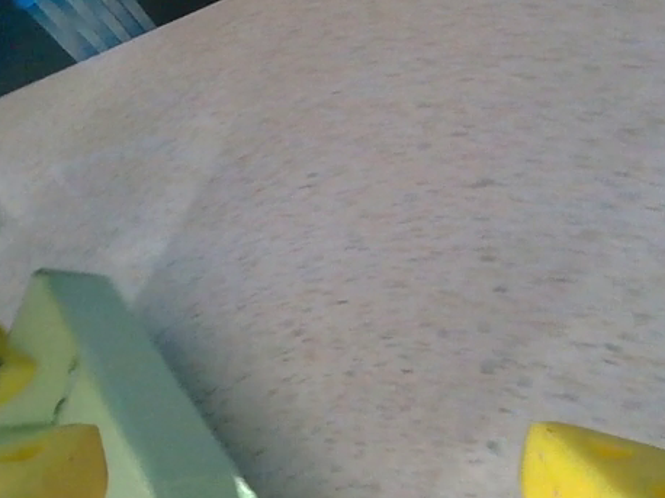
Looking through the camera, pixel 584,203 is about 10 inches away.
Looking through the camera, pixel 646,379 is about 8 inches away.
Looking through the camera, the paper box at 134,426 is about 8 inches away.
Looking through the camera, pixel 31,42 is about 25 inches away.
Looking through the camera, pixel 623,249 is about 9 inches away.
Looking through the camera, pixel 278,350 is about 12 inches away.
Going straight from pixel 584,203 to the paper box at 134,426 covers 8 inches.
